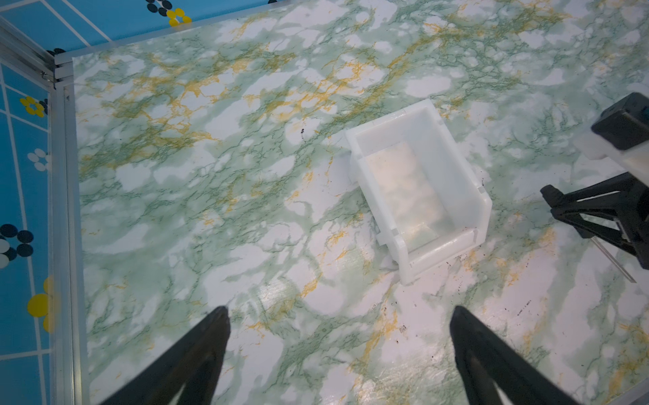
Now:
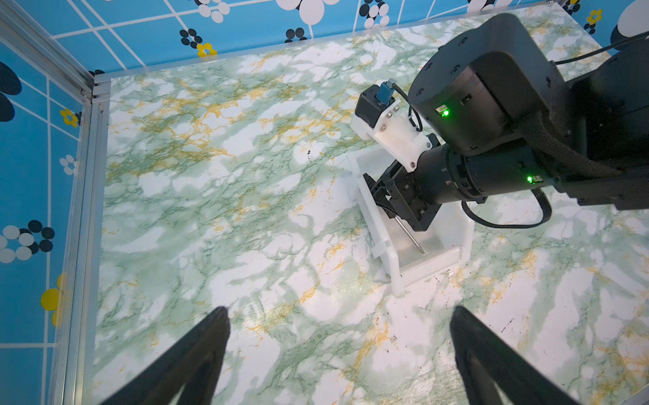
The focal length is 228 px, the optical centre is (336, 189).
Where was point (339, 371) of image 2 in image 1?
[346, 365]
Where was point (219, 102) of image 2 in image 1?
[198, 78]
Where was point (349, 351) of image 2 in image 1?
[356, 344]
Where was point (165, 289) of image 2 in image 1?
[156, 290]
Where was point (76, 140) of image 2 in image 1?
[45, 131]
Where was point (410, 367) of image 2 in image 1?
[421, 356]
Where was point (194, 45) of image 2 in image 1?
[163, 11]
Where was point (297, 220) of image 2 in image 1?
[293, 207]
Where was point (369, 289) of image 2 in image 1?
[375, 278]
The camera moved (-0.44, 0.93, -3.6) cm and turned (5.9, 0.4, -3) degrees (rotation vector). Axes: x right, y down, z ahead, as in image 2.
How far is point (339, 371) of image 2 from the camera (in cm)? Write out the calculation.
Same point in image 1: (346, 365)
Lens distortion: small, but non-square pixels can throw off triangulation
Depth: about 28.7 cm
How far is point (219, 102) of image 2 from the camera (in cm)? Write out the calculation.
Same point in image 1: (198, 78)
Lens distortion: small, but non-square pixels can throw off triangulation
Depth: about 43.0 cm
